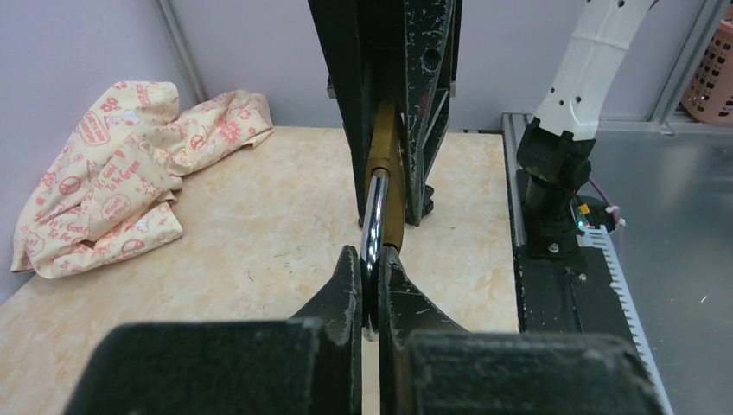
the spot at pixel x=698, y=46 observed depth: 0.64 metres
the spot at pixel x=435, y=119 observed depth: 0.20 metres
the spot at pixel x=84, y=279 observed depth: 0.55 metres
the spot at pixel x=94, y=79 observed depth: 0.66 metres
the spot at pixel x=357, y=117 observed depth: 0.18 metres
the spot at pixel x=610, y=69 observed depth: 0.42 metres
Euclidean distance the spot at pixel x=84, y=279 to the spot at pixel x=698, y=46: 1.07 metres
